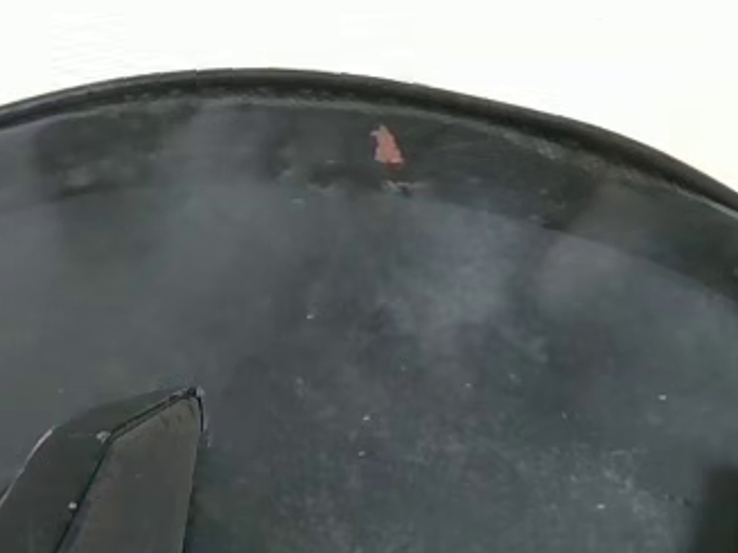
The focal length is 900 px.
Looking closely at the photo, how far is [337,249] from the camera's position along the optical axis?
0.455ft

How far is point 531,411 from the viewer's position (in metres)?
0.115

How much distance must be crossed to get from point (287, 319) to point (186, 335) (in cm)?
1.4

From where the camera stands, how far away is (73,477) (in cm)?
7.2

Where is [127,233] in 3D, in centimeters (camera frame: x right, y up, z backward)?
(-3.7, 0.6, -13.9)

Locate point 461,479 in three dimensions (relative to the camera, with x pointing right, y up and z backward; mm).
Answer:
(11, -25, -107)

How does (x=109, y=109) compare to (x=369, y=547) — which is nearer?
(x=369, y=547)

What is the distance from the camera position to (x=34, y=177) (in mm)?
144

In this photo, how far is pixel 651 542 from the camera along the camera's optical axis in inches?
3.94

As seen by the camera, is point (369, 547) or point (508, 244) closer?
point (369, 547)

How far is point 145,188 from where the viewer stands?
0.145 m

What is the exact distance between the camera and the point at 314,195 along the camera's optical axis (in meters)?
0.146

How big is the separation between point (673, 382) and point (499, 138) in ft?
0.174

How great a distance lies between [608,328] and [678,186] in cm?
2.6

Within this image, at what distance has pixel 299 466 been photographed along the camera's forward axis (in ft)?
0.358

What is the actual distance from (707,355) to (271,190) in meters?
0.072

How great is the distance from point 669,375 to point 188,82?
0.094 meters

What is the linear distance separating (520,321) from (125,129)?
2.89 inches

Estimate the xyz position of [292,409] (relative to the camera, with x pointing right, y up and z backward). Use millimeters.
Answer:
(-10, -18, -116)

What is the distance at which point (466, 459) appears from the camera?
109 mm

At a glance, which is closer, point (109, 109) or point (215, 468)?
point (215, 468)
